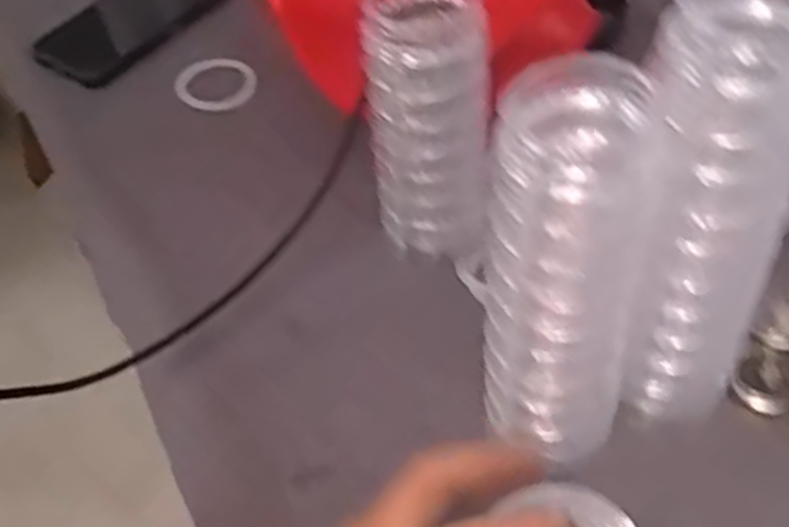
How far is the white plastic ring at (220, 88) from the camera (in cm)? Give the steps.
Opposite edges: (173, 84), (257, 83)
Real size ≈ 6.6 cm
Apparent size = √((257 − 173)² + (84 − 83)²) = 84 px
Focal length ≈ 860 px
Distance = focal length × real size ÷ apparent size = 860 × 6.6 ÷ 84 = 67.6 cm
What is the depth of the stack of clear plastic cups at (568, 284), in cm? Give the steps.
Opposite edges: (581, 53), (551, 463)
Real size ≈ 19.1 cm
Apparent size = √((581 − 551)² + (463 − 53)²) = 411 px
Distance = focal length × real size ÷ apparent size = 860 × 19.1 ÷ 411 = 40.0 cm
